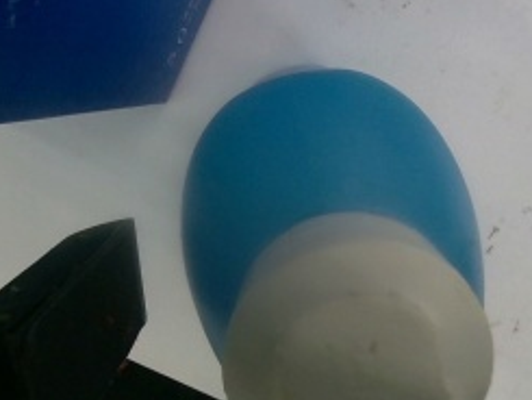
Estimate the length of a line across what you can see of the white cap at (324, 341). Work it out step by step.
True size: about 3.0 cm
Endpoints: (226, 341), (491, 341)
Size in pixels = 491 - 226 = 265 px
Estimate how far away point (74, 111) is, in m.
0.130
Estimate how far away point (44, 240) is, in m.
0.248
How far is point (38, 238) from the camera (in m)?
0.248
